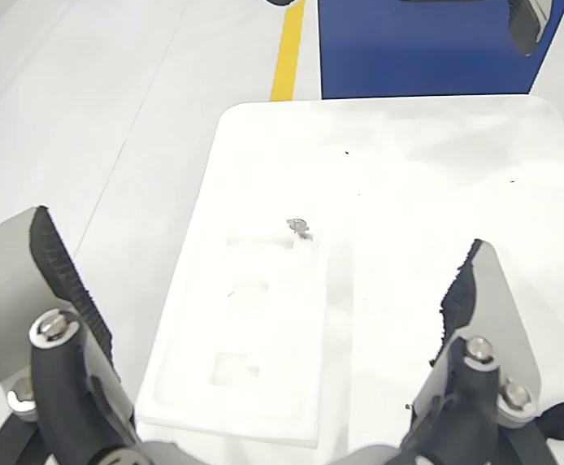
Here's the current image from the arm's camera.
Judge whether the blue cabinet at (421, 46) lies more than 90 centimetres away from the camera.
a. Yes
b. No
b.
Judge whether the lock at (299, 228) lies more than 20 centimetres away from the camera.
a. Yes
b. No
a.
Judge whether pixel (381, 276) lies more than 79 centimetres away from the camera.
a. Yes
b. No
b.
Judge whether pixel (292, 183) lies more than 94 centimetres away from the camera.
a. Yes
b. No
b.
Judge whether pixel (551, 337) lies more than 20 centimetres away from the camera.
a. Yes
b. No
a.
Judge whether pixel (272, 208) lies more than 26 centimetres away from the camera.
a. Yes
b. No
a.
